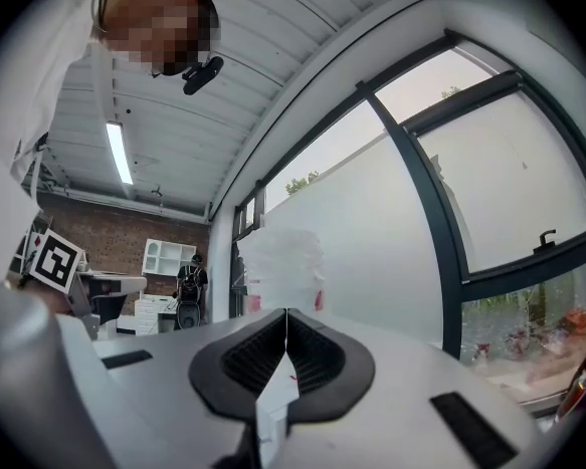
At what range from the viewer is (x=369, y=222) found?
32.62 inches

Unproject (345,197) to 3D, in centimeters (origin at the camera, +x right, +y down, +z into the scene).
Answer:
(35.4, -25.3, 99.1)

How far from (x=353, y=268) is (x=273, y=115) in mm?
1521

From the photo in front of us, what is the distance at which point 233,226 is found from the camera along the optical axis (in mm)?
2616

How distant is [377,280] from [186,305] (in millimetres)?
2342

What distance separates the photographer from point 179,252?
2.581m

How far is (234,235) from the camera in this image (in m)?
2.562

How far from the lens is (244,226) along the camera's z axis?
2.542 metres

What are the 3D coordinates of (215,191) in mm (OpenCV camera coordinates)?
(-1483, -839, 2684)

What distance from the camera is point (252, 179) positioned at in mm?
2046

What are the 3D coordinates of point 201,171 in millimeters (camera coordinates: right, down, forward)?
(-1455, -1022, 2118)

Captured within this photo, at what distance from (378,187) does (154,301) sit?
3.502m

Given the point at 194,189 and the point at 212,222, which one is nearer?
the point at 194,189

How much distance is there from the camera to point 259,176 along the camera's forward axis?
1.992 metres

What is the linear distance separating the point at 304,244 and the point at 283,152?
1550 millimetres

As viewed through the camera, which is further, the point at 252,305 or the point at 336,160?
the point at 336,160

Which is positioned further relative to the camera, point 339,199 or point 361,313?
point 339,199

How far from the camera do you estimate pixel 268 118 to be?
4.214 feet

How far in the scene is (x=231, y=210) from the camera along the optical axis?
2.679m

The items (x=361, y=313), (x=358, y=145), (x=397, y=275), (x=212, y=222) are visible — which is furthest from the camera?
(x=212, y=222)

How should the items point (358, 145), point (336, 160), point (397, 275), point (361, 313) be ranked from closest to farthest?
1. point (397, 275)
2. point (361, 313)
3. point (358, 145)
4. point (336, 160)

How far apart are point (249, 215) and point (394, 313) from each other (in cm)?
229.0

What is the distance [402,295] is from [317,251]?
0.550 metres
